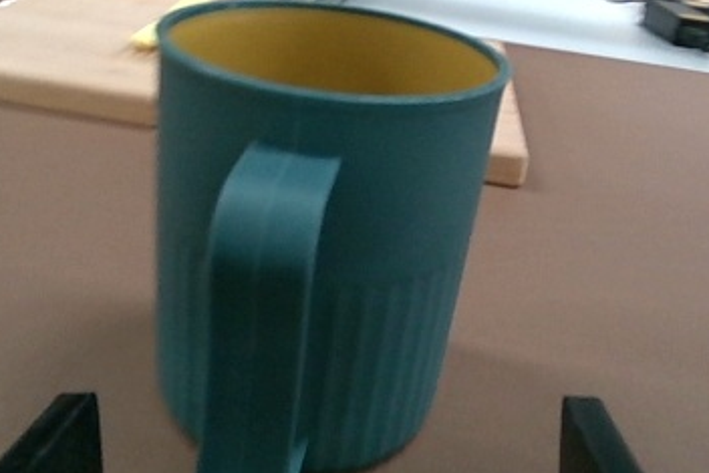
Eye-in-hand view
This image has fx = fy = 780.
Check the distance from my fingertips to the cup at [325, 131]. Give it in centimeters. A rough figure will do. The gap from the gripper tips to the cup is around 7 cm.
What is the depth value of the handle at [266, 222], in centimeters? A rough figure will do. From where the picture was taken, the handle at [266, 222] is about 13 cm away.
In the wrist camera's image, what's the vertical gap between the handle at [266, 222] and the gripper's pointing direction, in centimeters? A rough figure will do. In the end effector frame, the vertical misalignment between the approach axis and the handle at [266, 222] is 5 cm up.
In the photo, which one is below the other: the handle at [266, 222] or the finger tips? In the photo, the finger tips are below the handle at [266, 222].
